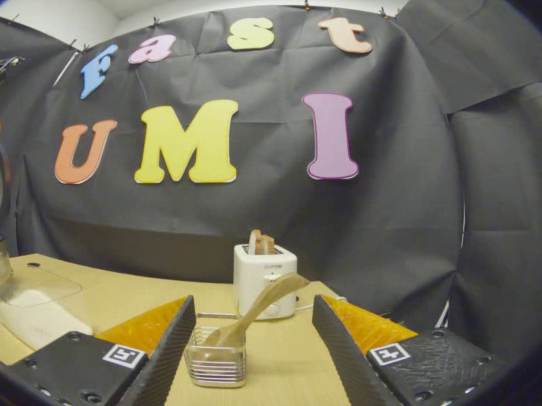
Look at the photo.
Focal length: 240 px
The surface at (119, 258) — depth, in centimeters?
~69.2 cm
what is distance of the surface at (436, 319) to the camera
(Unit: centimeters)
~58.0 cm
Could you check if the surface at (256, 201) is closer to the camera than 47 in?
Yes
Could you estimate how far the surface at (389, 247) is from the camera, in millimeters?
~665 mm
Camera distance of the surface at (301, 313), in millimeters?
~502 mm
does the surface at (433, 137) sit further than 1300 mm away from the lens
No
